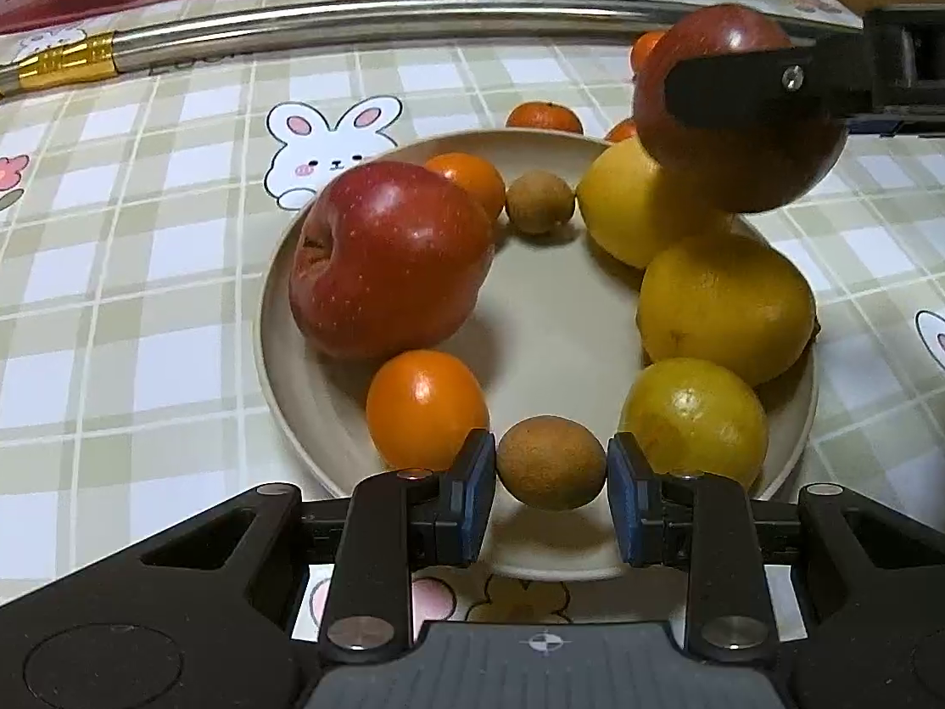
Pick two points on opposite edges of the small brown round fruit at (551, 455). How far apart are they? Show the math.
Real span ≈ 2.1 cm
Edge pixels: (551, 415), (551, 510)
Span in pixels = 510 - 415 = 95 px
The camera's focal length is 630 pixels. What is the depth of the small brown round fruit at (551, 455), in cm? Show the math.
Distance from the camera = focal length · real span / span in pixels = 630 · 2.1 / 95 = 13.9 cm
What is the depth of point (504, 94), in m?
0.32
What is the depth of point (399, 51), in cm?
34.0
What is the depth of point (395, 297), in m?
0.16
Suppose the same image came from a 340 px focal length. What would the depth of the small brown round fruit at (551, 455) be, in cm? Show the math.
Distance from the camera = focal length · real span / span in pixels = 340 · 2.1 / 95 = 7.5 cm
